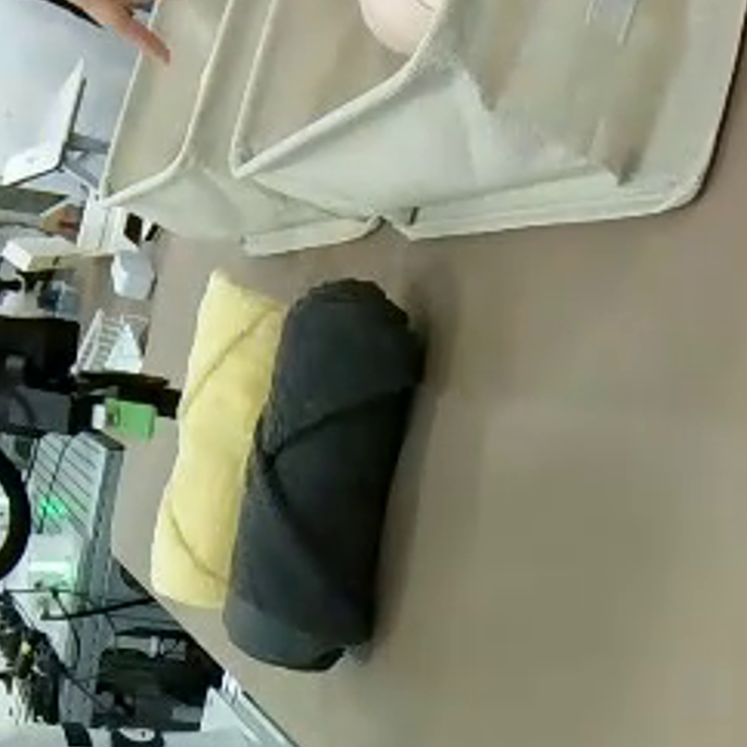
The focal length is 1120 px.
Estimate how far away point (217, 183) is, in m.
0.644
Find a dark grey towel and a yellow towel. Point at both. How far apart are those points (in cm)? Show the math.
Dark grey towel: at (350, 350), depth ≈ 57.2 cm
Yellow towel: at (233, 347), depth ≈ 71.7 cm
Difference in the image plane ≈ 10.0 cm
Depth difference = 71.7 - 57.2 = 14.5 cm
Straight-line distance = √(difference in the image plane² + depth difference²) = √(10.0² + 14.5²) = 17.6 cm
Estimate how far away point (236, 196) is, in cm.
67.4
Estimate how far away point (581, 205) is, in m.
0.477
